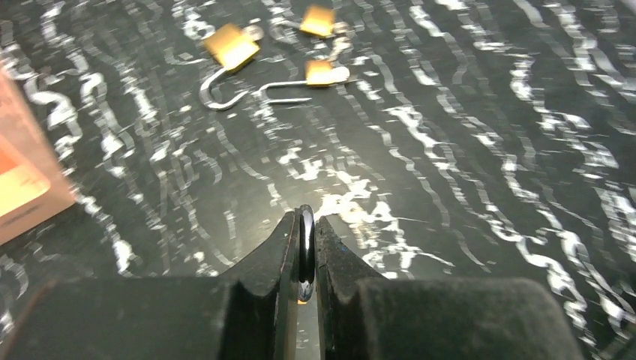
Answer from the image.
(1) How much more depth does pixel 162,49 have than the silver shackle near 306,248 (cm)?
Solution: Roughly 23.6 cm
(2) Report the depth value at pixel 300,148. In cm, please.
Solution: Roughly 34.2 cm
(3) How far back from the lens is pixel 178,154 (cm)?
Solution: Roughly 32.5 cm
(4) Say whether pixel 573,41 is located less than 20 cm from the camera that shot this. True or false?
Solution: False
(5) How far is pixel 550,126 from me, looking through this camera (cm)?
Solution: Roughly 38.5 cm
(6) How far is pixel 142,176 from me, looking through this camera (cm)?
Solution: Roughly 31.5 cm
